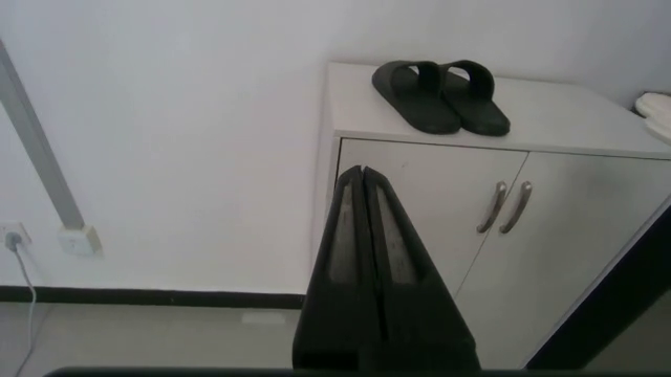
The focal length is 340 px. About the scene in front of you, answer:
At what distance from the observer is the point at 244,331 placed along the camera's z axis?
0.901 m

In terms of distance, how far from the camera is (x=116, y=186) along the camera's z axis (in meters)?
0.709

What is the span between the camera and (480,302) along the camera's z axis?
0.590 meters

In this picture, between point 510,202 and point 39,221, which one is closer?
point 510,202

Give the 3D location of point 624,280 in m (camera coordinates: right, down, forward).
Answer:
(0.484, 0.144, 0.555)

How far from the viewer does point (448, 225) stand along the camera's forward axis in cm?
46.9

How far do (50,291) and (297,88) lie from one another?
83.5 cm

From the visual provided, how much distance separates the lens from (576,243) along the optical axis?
51.3 centimetres

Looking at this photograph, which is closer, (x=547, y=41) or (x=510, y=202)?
(x=510, y=202)

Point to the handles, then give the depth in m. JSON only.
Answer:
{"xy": [516, 216], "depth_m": 0.459}

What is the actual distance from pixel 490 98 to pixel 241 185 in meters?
0.501

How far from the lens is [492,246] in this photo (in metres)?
0.504

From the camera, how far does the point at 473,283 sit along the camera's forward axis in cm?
55.6

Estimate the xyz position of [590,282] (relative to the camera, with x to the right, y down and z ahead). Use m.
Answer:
(0.442, 0.152, 0.573)

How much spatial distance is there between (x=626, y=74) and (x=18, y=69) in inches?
44.06

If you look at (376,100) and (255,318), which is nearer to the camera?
(376,100)

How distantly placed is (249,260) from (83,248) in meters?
0.372

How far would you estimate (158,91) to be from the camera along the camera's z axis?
0.604m
